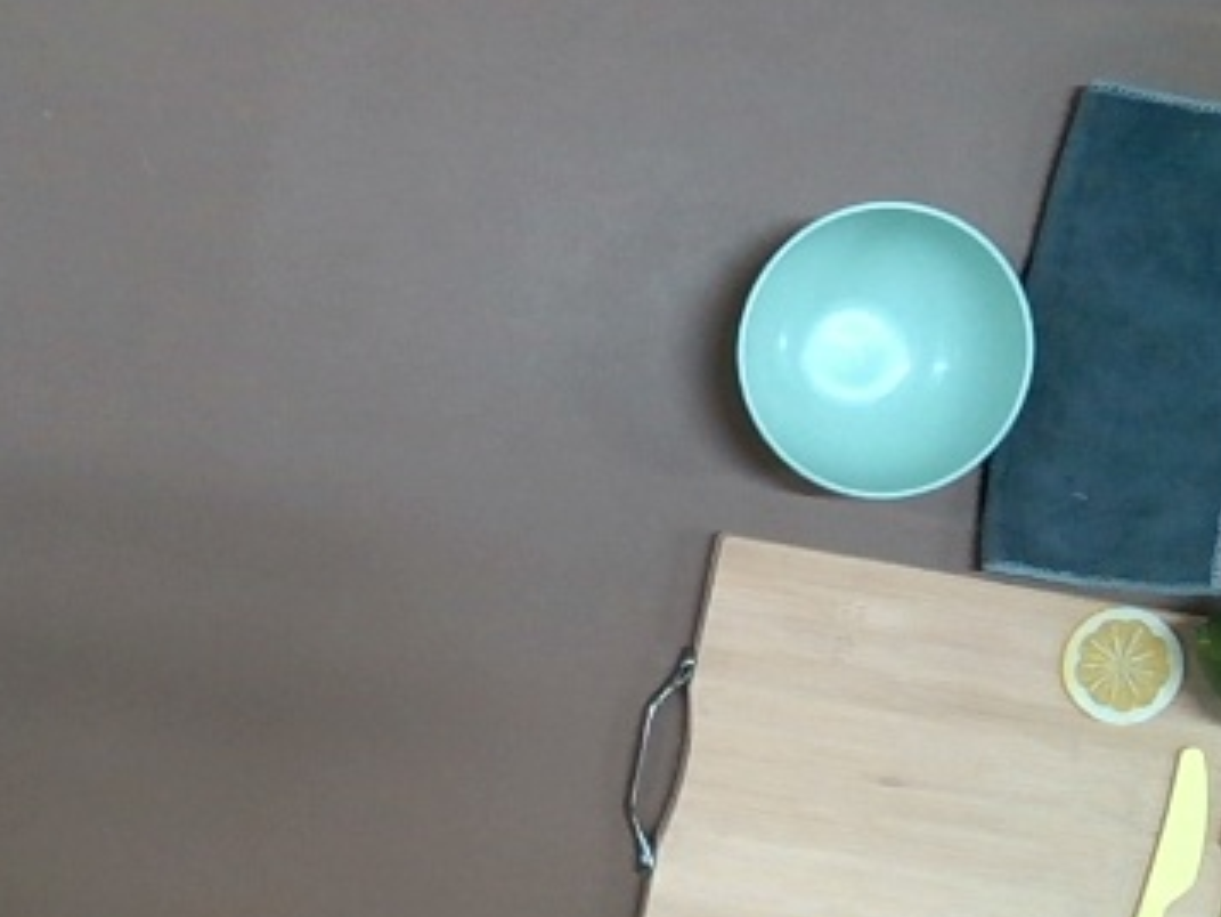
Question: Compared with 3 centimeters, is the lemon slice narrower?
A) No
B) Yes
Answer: A

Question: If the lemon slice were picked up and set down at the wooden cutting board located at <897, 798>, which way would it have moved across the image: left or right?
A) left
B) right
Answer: A

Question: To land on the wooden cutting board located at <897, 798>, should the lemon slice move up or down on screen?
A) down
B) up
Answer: A

